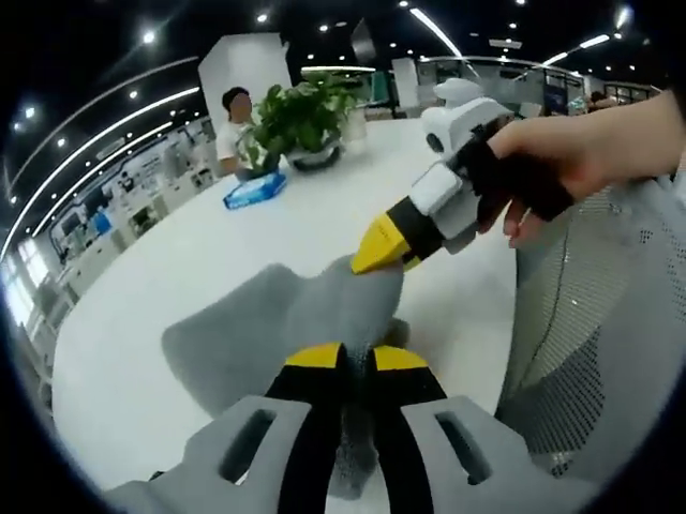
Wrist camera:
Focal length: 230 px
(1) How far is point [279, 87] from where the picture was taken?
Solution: 51.3 cm
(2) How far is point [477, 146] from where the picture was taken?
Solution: 12.7 cm
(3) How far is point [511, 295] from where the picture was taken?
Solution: 19.5 cm
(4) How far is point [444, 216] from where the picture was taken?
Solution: 14.2 cm
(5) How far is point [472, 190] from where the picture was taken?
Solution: 13.5 cm
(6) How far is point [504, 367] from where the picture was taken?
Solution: 14.0 cm
